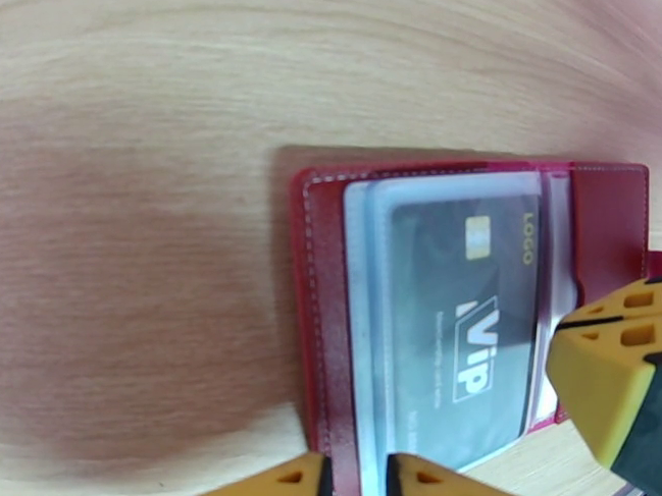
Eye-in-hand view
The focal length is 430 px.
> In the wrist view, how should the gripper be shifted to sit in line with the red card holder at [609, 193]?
0.095 meters to the right and 0.042 meters up
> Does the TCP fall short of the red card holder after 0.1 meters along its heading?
no
